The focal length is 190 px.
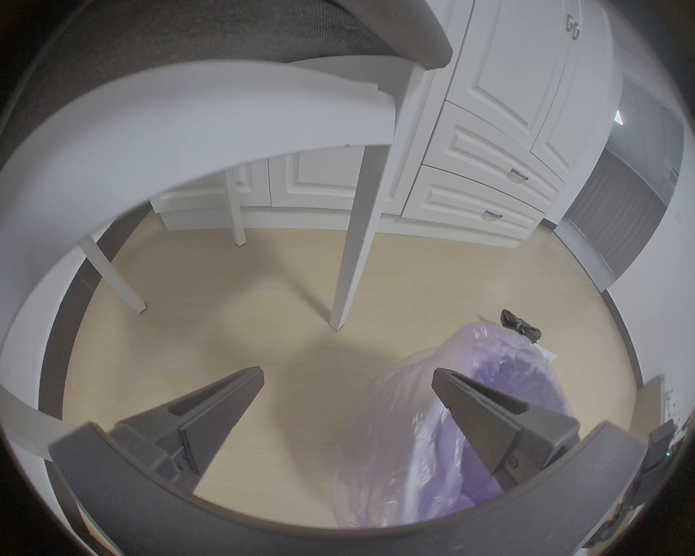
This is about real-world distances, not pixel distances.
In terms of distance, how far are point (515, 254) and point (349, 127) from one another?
1.14 meters

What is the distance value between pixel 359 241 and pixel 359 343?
24.7 centimetres

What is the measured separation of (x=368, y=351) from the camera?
0.38 metres

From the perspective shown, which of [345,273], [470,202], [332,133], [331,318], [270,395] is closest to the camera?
[332,133]

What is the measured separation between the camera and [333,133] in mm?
83

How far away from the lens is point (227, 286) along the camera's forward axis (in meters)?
0.41

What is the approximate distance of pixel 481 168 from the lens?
45.4cm

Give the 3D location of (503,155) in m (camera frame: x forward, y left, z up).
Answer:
(0.413, -0.489, 0.388)

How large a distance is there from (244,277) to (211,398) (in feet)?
1.44

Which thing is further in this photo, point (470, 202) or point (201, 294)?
point (470, 202)

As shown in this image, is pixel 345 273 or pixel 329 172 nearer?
pixel 345 273

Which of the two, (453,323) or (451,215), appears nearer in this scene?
(453,323)

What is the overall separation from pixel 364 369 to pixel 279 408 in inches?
6.87

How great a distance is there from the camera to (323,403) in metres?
0.30

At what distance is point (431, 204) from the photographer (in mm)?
560

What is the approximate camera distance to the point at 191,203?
42.5 cm

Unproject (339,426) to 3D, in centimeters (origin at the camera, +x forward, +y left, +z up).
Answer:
(27.4, 1.4, -25.7)

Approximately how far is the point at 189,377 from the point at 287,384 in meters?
0.20

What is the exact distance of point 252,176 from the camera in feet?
1.37

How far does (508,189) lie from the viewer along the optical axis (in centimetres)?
51.2

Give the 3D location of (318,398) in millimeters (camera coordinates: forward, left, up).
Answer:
(301, 53, -215)

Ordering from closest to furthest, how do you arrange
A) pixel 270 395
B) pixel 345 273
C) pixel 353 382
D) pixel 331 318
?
pixel 345 273 → pixel 270 395 → pixel 353 382 → pixel 331 318

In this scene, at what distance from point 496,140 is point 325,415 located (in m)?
0.81
